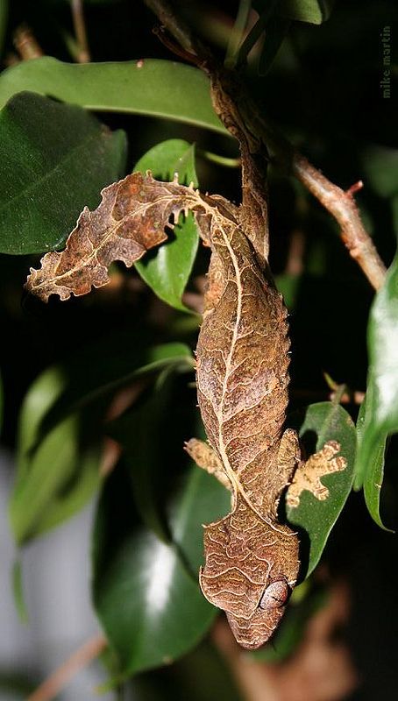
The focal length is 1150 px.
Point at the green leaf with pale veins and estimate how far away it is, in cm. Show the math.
Location: (337, 482)
Endpoints: (308, 575), (334, 405)
Size in the image = √((334 − 308)² + (575 − 405)²) = 172 px
True size ≈ 2.1 cm
Depth = focal length × true size / size in the image = 1150 × 2.1 / 172 = 14.0 cm
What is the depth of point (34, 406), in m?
0.18
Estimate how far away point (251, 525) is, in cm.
14.7
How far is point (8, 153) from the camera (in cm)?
13.3
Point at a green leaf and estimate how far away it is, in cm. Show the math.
Location: (142, 587)
Endpoints: (107, 482), (168, 662)
Size in the image = √((168 − 107)² + (662 − 482)²) = 190 px
True size ≈ 2.8 cm
Depth = focal length × true size / size in the image = 1150 × 2.8 / 190 = 16.9 cm
